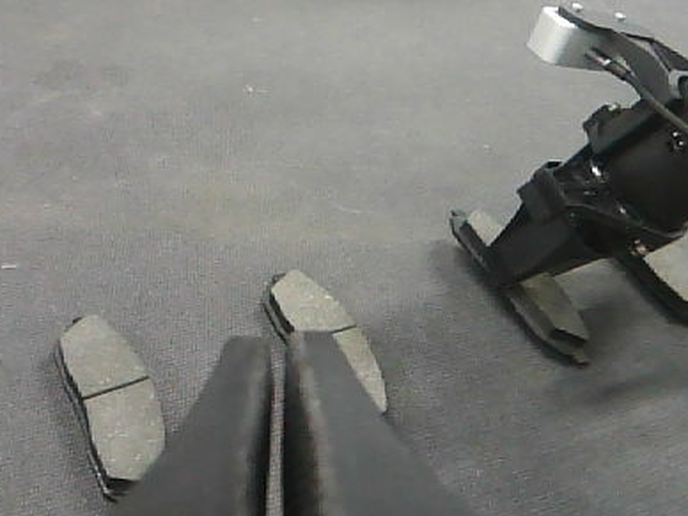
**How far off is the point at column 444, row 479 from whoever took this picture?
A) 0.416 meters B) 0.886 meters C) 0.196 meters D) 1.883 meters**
A

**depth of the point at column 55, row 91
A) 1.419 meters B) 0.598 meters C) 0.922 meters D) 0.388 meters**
B

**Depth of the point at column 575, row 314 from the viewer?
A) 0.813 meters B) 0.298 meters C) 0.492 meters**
C

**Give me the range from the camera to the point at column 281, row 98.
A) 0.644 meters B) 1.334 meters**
A

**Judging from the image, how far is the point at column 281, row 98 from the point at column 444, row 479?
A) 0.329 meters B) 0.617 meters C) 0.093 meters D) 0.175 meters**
A

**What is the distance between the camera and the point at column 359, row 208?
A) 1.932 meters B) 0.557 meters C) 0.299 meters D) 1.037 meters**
B

